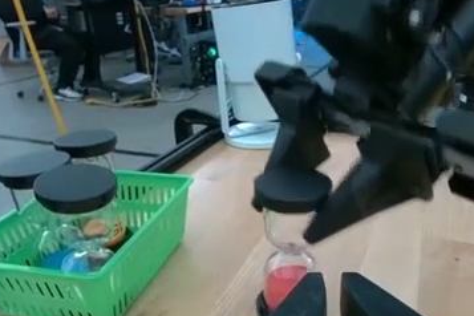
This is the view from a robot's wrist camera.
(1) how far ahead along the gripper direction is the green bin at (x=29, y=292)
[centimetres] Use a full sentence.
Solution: To be level with the green bin at (x=29, y=292), the gripper must still advance 13.8 centimetres.
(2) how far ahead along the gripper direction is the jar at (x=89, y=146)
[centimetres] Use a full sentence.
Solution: To be level with the jar at (x=89, y=146), the gripper must still advance 21.9 centimetres.
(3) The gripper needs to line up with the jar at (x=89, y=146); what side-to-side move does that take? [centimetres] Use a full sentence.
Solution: Taken left-right from the claw, the jar at (x=89, y=146) is located 15.9 centimetres left.
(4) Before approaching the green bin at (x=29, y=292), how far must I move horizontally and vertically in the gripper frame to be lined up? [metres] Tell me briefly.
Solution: Shift 0.174 metres left and 0.085 metres down.
